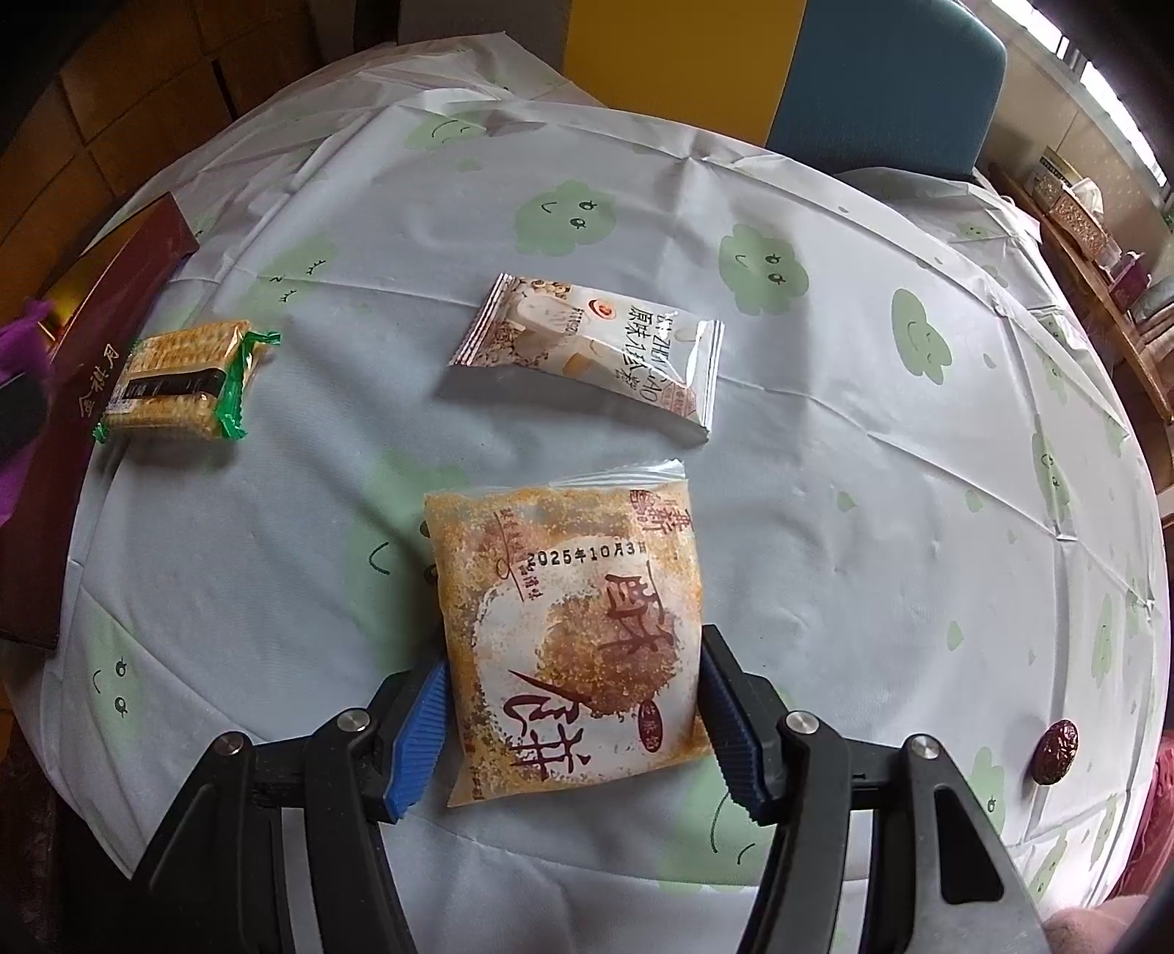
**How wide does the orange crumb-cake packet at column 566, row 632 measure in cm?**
6.0 centimetres

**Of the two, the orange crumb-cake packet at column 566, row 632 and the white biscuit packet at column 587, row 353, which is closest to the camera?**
The orange crumb-cake packet

